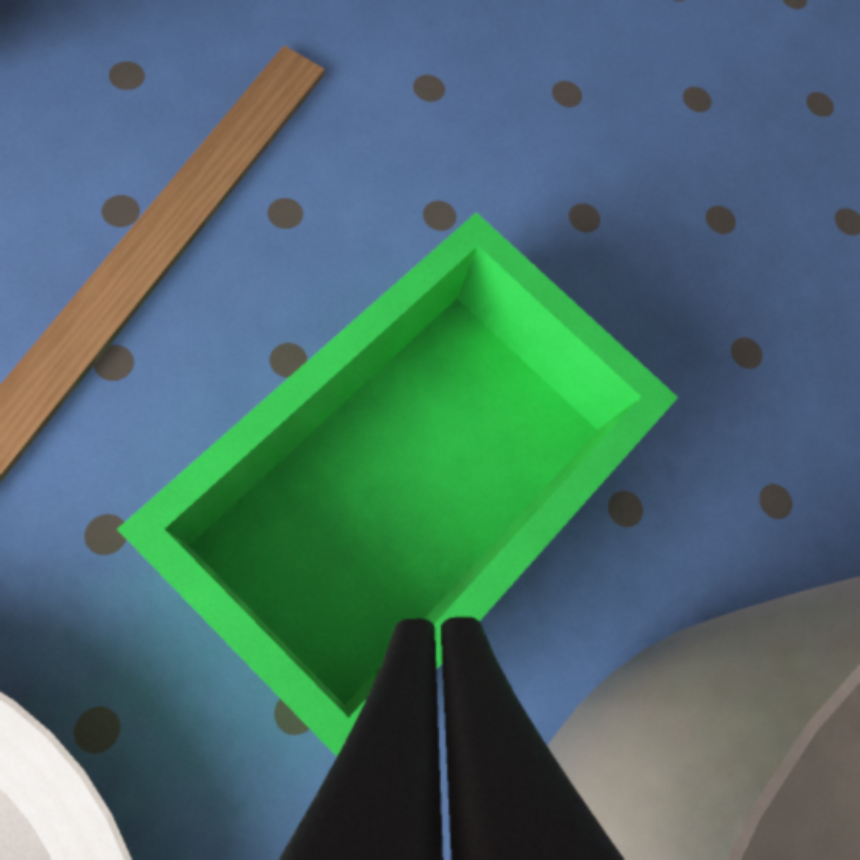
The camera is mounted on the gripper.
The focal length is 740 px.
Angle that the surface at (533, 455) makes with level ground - 0°
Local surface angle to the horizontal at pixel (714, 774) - 88°
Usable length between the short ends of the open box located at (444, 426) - 11.1 centimeters
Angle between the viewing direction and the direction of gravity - 18°
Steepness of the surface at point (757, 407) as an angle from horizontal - 0°
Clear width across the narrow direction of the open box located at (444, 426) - 6.1 centimeters
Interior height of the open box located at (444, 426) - 3.3 centimeters
